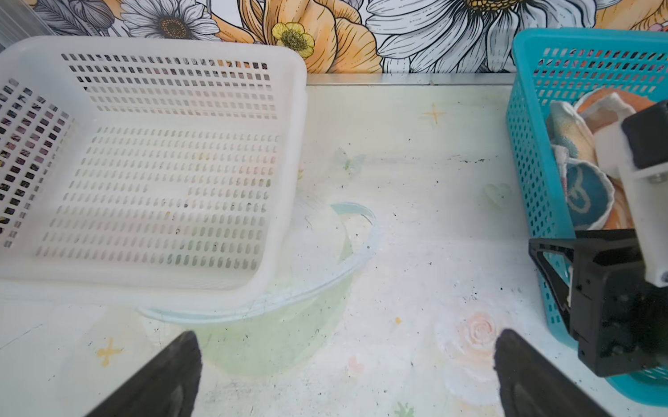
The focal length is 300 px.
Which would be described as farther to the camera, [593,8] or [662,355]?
[593,8]

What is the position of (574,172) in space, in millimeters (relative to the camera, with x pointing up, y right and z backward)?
(35, 248, -293)

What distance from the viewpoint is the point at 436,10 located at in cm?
37.5

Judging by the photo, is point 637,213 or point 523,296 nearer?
point 637,213

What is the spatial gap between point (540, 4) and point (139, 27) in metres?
0.553

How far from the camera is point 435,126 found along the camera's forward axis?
1.345 feet

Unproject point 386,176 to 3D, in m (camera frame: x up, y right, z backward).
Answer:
(0.040, 0.069, -0.385)

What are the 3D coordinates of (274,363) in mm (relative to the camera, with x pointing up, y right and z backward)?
(-143, -58, -317)

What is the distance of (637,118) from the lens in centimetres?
16.0

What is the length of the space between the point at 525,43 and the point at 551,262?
0.777 feet

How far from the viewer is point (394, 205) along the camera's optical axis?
370 mm

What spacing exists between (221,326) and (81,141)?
306mm

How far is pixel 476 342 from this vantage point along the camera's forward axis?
0.314m

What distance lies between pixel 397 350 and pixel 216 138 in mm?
330

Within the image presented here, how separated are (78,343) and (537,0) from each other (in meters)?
0.648

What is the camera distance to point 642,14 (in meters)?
0.368

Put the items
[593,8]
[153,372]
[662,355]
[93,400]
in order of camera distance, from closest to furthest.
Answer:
[153,372], [662,355], [93,400], [593,8]

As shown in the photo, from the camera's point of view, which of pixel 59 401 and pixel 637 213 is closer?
pixel 637 213

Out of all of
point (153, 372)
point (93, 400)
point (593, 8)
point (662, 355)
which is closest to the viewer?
point (153, 372)

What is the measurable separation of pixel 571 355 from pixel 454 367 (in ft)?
0.396

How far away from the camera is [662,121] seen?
153mm

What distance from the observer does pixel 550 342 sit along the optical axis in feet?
1.017

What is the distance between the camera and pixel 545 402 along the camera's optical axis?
0.075 m
